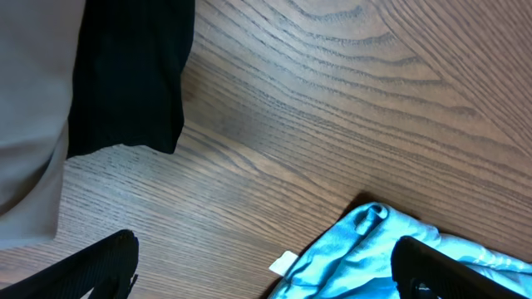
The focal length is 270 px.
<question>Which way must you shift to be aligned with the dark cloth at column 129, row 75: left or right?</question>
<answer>left</answer>
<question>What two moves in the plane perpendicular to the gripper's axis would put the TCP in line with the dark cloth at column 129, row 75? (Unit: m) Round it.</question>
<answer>left by 0.05 metres, up by 0.05 metres</answer>
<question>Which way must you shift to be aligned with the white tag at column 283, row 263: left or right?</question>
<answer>right</answer>
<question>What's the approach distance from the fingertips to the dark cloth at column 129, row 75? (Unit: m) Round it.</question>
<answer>0.04 metres</answer>
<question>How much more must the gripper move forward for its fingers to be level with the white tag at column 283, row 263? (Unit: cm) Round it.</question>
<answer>11 centimetres</answer>
